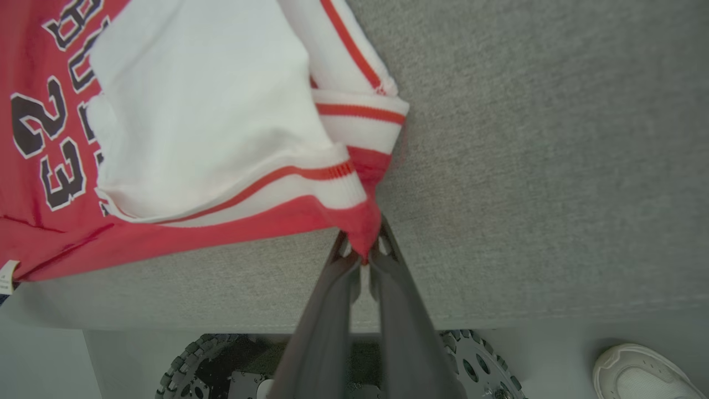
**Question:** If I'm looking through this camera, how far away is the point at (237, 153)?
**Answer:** The depth is 10.8 cm.

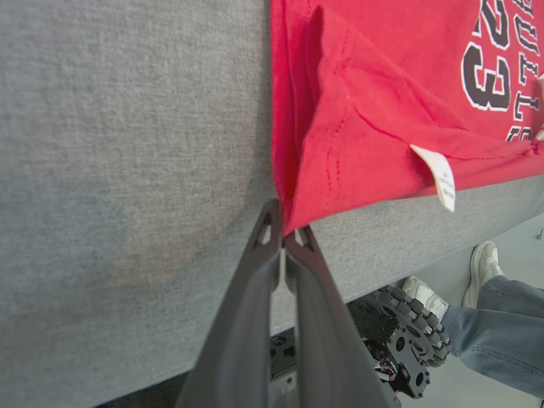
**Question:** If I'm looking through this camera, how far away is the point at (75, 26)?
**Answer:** The depth is 6.9 cm.

